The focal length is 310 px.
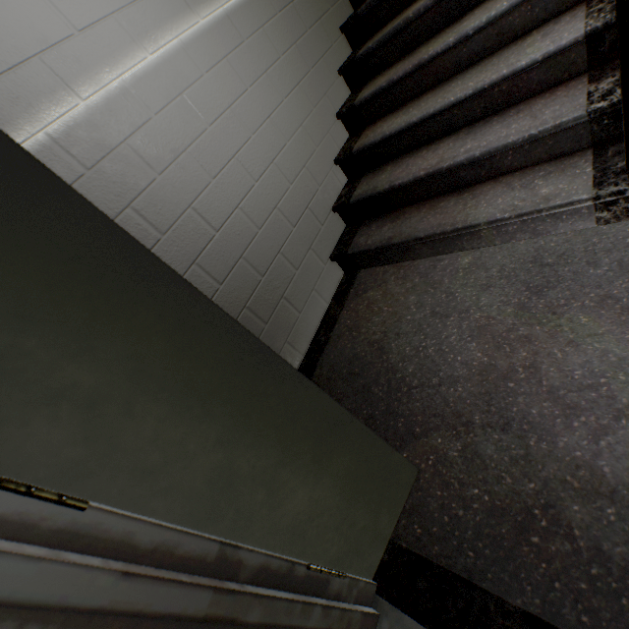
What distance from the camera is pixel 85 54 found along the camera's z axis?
120 cm

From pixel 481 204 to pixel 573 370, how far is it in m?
0.87

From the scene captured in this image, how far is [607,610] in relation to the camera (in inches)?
27.6

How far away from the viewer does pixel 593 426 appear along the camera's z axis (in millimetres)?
910

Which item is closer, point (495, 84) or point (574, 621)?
point (574, 621)

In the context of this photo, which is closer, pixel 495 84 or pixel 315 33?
pixel 495 84

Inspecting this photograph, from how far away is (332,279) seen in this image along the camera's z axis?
7.01ft

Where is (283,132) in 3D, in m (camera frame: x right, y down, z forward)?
(-0.19, -1.09, 1.89)

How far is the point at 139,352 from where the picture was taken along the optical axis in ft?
1.72

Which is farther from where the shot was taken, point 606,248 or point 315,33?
point 315,33

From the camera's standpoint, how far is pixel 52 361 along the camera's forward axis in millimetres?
454

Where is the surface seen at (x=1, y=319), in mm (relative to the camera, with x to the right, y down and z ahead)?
(-415, 7, 417)

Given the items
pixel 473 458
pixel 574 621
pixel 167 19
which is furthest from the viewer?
pixel 167 19

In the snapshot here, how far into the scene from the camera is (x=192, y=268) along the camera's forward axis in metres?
1.45

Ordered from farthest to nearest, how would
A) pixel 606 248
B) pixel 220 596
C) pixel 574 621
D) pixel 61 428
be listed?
pixel 606 248, pixel 574 621, pixel 220 596, pixel 61 428

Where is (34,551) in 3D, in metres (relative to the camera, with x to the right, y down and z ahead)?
(-0.38, 0.32, 0.43)

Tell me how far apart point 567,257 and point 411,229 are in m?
0.72

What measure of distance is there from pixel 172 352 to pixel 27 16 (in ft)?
4.67

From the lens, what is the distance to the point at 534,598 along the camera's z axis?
778 millimetres

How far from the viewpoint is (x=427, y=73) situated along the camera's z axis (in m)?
1.84

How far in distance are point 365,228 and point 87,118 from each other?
4.89 ft

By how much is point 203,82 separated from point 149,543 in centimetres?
184

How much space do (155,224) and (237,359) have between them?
1.01 metres
